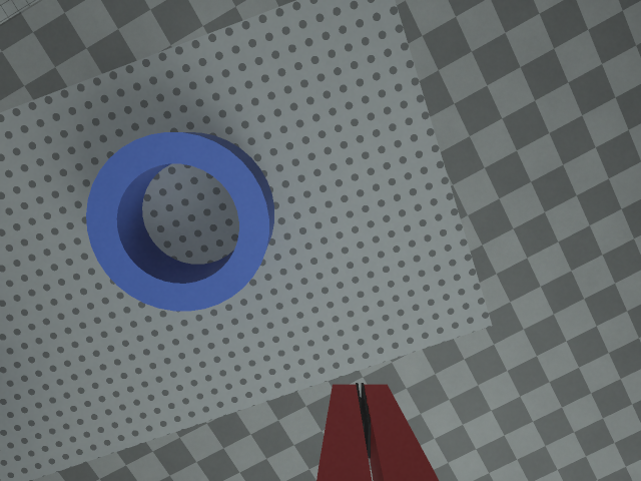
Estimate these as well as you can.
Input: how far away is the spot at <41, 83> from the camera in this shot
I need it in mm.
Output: approximately 338mm
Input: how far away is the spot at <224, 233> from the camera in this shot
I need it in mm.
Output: approximately 362mm
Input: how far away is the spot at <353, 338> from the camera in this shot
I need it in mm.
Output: approximately 381mm
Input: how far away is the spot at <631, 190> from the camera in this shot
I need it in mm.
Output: approximately 362mm
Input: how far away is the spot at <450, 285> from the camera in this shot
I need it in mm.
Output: approximately 374mm
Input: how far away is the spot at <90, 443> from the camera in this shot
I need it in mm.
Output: approximately 395mm
